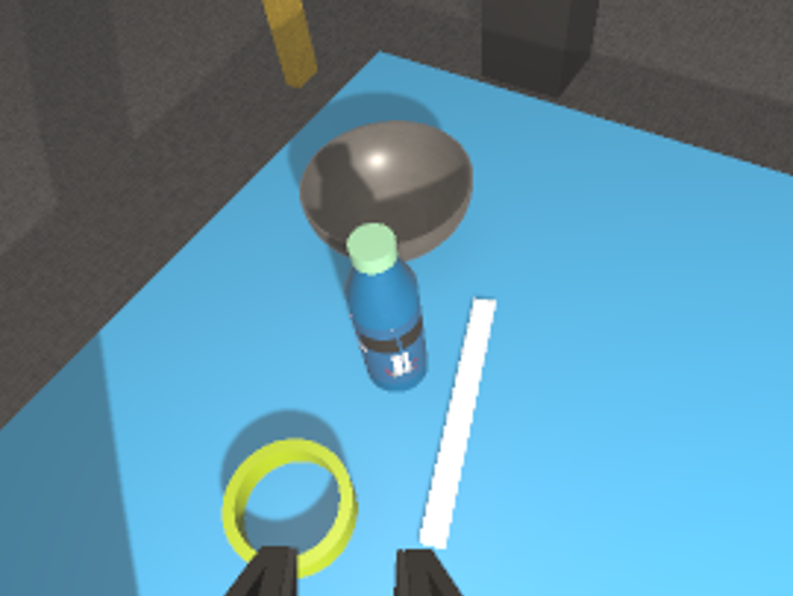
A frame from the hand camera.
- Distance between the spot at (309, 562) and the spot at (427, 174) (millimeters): 361 millimetres
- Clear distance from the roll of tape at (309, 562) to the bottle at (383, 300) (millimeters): 69 millimetres
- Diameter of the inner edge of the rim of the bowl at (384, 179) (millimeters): 147 millimetres
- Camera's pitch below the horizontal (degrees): 55 degrees
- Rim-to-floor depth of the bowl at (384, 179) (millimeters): 61 millimetres
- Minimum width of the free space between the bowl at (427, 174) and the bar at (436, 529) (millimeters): 54 millimetres
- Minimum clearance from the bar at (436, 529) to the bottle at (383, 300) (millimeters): 25 millimetres
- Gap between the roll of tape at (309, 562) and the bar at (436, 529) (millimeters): 47 millimetres
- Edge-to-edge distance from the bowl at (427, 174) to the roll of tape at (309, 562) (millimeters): 156 millimetres
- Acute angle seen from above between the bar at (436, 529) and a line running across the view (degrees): 76 degrees
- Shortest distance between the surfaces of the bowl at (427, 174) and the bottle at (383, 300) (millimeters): 46 millimetres
